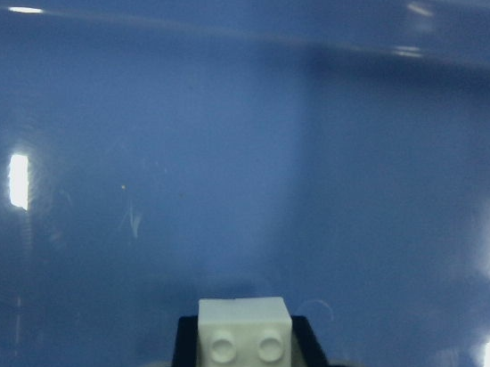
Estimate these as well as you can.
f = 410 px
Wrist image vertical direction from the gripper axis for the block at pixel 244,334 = Up.
